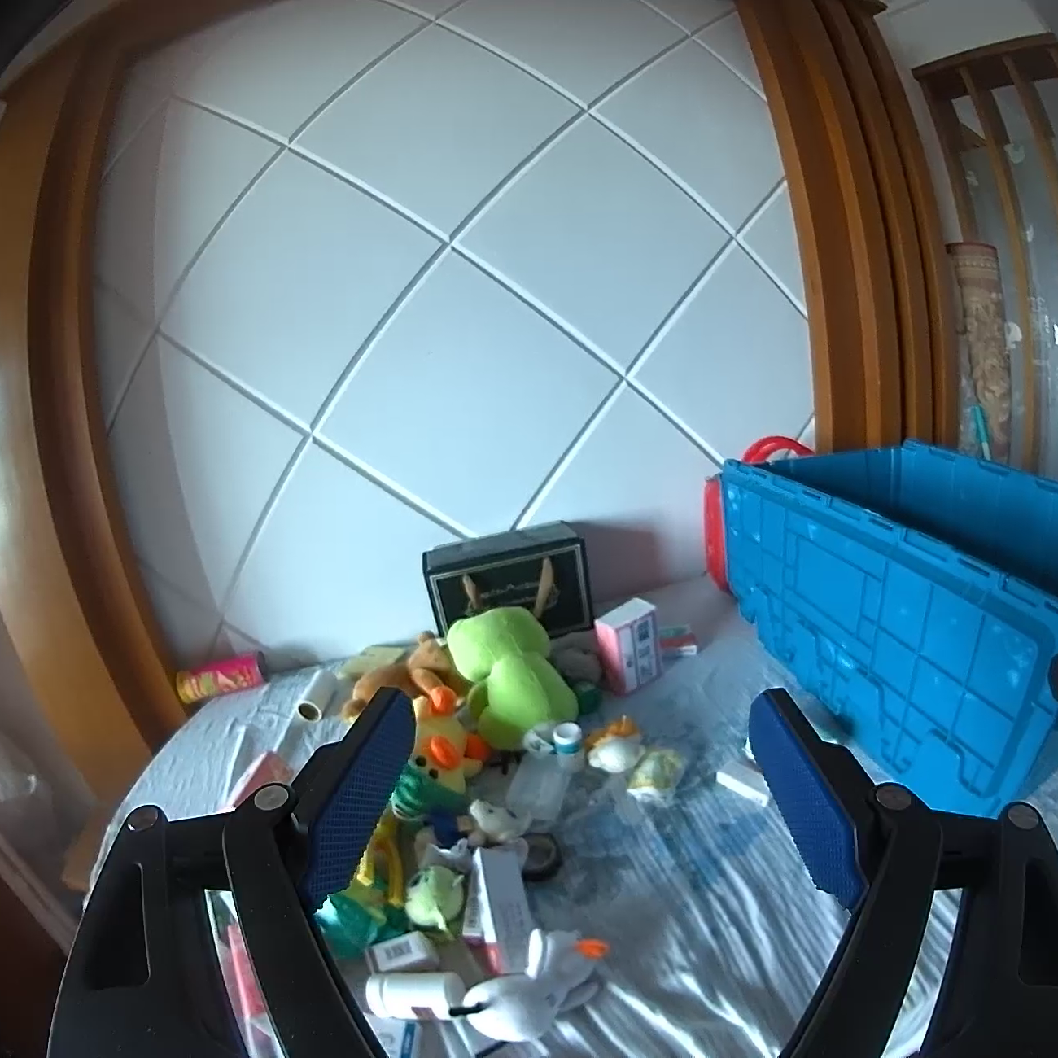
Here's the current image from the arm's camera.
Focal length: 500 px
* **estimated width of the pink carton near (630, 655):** 9.1 centimeters
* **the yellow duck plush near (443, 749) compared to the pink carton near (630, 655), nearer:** the yellow duck plush
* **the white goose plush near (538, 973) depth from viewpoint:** 29.0 centimeters
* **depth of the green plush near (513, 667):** 62.9 centimeters
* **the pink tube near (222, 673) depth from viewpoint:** 77.4 centimeters
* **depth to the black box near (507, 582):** 84.2 centimeters
